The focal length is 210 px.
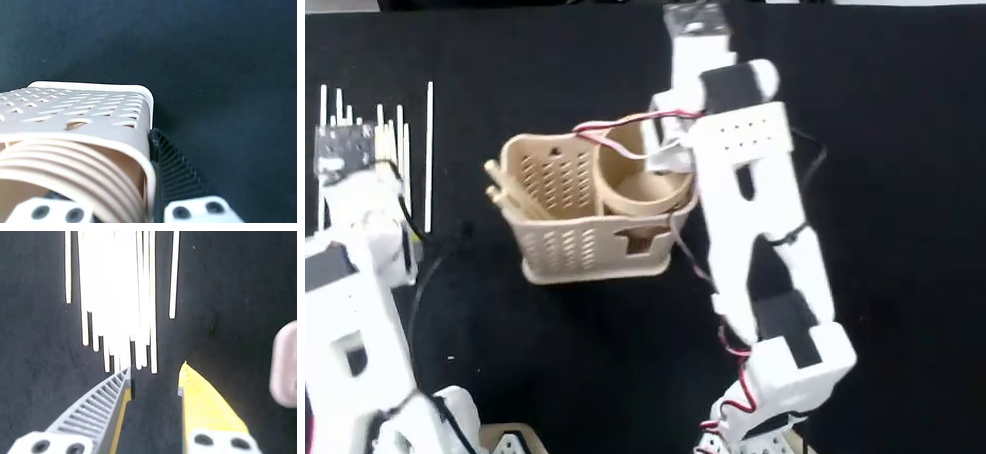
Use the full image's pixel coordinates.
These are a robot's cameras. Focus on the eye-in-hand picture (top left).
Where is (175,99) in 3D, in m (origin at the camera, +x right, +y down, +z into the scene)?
(0.034, -0.010, 0.242)

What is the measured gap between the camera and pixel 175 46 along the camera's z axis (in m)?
0.227

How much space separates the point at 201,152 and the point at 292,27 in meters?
0.165

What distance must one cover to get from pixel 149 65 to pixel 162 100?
4.3cm

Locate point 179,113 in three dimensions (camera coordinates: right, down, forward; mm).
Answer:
(38, 5, 246)

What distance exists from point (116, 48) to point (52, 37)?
0.236ft

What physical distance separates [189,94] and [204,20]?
7.8 cm

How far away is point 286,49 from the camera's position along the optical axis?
22.1 centimetres

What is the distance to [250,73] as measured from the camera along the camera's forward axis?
230mm

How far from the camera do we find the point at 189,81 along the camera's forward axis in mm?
236

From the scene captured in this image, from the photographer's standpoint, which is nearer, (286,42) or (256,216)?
(286,42)

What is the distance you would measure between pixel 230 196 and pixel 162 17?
0.231m

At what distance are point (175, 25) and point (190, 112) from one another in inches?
3.78

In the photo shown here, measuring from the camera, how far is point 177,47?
0.227m

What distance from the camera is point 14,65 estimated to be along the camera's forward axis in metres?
0.245

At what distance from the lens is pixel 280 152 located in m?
0.251

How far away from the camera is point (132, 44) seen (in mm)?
230

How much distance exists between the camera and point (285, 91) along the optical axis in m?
0.232

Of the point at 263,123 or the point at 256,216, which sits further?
the point at 256,216

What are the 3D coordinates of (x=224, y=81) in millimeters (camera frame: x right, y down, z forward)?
(86, -30, 234)
